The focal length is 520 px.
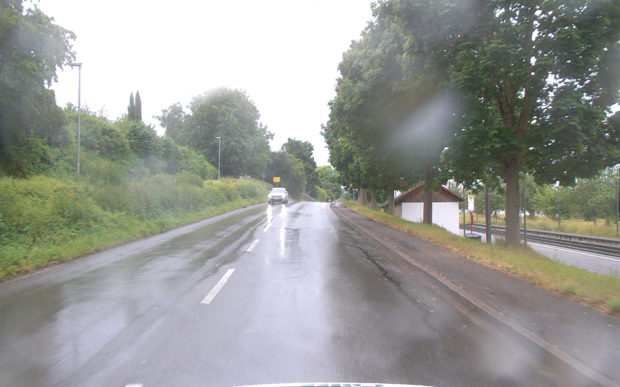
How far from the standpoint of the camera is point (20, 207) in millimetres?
11398

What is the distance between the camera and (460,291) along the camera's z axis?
772 centimetres

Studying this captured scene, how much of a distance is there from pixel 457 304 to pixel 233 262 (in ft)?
16.5

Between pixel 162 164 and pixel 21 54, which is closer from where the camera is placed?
pixel 21 54

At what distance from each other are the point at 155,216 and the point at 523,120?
13972 millimetres

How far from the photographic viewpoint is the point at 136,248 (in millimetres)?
13276

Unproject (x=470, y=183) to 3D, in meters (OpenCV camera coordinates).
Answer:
(6.21, -0.26, 20.90)

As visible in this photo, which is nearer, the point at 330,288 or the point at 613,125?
the point at 330,288

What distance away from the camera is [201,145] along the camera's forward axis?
234 feet

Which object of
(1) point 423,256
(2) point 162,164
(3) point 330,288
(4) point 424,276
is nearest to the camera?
(3) point 330,288

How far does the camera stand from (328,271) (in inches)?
390

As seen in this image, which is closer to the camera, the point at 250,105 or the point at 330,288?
the point at 330,288

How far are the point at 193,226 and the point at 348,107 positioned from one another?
7.99 meters

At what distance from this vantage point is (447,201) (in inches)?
1801

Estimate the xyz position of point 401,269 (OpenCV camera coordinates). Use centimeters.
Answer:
(175, 152, 1051)

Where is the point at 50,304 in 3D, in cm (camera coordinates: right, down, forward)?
(-631, 260, 1244)

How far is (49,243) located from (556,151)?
456 inches

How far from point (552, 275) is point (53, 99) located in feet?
66.7

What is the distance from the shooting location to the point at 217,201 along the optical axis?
34253 millimetres

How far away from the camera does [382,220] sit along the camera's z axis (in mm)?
24786

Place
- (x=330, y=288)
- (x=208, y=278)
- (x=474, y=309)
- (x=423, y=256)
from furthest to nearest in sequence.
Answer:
(x=423, y=256) → (x=208, y=278) → (x=330, y=288) → (x=474, y=309)

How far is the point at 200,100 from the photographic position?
71641mm

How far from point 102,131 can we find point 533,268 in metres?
35.9
